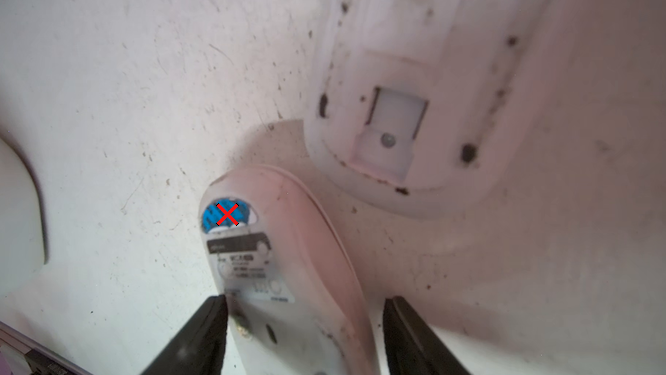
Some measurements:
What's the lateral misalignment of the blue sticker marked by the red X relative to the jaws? 2.9 cm left.
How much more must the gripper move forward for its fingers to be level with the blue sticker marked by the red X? 0.8 cm.
